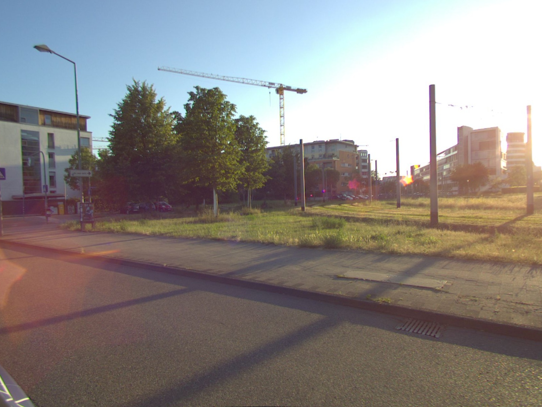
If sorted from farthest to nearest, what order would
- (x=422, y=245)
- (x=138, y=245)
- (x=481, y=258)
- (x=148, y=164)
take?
(x=148, y=164)
(x=138, y=245)
(x=422, y=245)
(x=481, y=258)

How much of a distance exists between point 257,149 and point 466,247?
2145 centimetres

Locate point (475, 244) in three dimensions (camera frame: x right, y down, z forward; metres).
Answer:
(5.51, 1.07, 9.28)

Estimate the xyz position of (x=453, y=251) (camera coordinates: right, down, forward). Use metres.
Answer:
(4.11, 1.05, 7.74)

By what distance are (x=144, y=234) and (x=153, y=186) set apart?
13.2 meters

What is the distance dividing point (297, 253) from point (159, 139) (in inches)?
798

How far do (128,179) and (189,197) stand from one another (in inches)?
406

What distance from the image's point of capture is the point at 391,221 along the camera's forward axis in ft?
60.3

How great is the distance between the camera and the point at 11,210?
3968 cm

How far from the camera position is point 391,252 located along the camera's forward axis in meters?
8.00

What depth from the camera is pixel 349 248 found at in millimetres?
8769

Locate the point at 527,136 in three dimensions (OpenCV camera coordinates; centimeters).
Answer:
(1538, -392, 2065)

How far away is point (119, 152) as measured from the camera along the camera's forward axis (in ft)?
82.1

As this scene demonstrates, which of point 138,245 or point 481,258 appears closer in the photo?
point 481,258

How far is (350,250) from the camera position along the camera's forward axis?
861 cm

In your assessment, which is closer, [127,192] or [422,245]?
[422,245]

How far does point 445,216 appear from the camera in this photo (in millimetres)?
19704

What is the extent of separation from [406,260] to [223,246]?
5.12 metres

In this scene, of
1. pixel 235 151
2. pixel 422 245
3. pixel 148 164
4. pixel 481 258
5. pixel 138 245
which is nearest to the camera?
pixel 481 258

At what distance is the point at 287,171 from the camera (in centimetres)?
5037

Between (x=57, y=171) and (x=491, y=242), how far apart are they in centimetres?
5549

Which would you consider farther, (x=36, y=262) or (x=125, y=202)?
(x=125, y=202)

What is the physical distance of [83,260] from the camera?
9.35 meters
